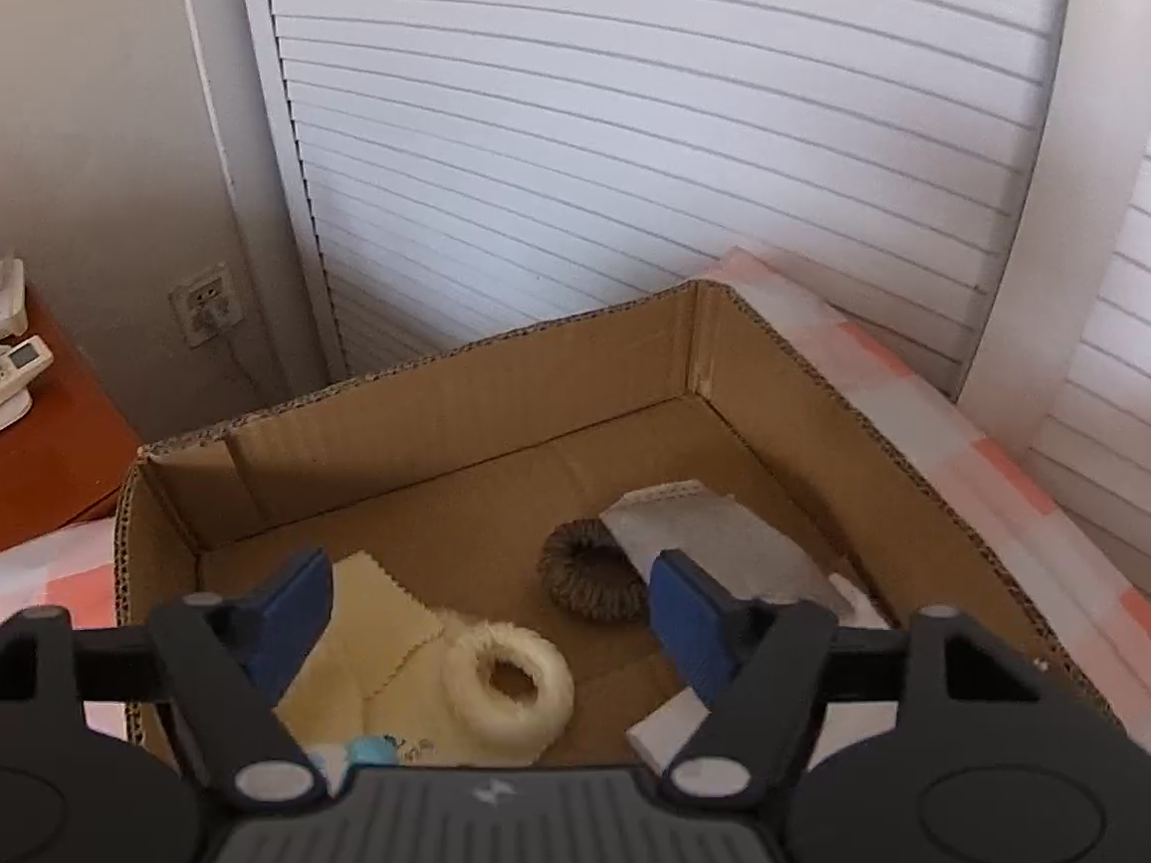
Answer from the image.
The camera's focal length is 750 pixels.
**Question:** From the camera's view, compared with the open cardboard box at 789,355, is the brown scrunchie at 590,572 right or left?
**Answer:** left

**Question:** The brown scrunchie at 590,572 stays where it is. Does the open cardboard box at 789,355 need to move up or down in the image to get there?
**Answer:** down

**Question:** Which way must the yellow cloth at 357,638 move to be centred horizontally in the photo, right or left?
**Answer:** right

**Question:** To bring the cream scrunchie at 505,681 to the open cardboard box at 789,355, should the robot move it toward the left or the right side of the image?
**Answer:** right

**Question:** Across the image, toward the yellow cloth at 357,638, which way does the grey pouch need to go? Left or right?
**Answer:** left

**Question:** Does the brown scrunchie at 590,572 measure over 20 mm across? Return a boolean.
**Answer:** true

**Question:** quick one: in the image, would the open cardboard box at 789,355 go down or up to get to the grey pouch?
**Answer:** down

